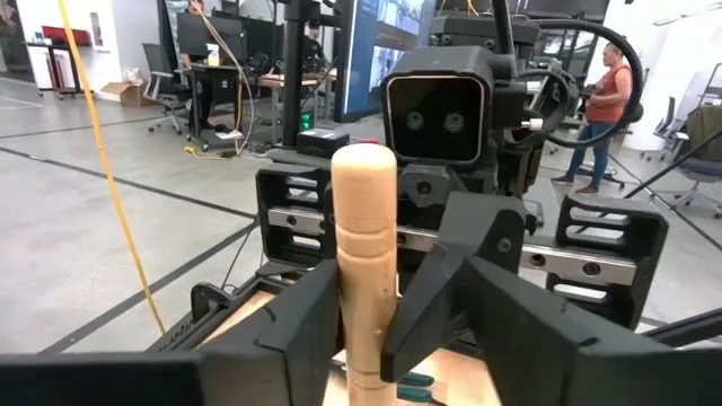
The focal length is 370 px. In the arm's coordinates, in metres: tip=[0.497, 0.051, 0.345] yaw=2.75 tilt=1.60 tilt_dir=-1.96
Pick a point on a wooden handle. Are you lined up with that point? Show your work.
Wooden handle: at (364, 161)
Spot straight below the gripper: (394, 290)
Gap right in the image ≈ -0.013 m
Gap up in the image ≈ -0.012 m, after correcting for the viewing angle (in raw pixels, the point is above the landing spot)
Image right, in the arm's axes = (cos(yaw), sin(yaw)) = (cos(2.75), sin(2.75)) = (-0.924, 0.382)
Image up, in the arm's axes = (-sin(yaw), cos(yaw)) = (-0.382, -0.924)
Move = gap right × image right + gap up × image up = -0.013 × (-0.924, 0.382) + (-0.012) × (-0.382, -0.924) = (0.017, 0.006) m
Target = tip + move = (0.497, 0.051) + (0.017, 0.006) = (0.514, 0.057) m
Distance to move = √(0.017² + 0.006²) = 0.018 m
Lined up (within 0.02 m)? 0.018 < 0.02, so yes
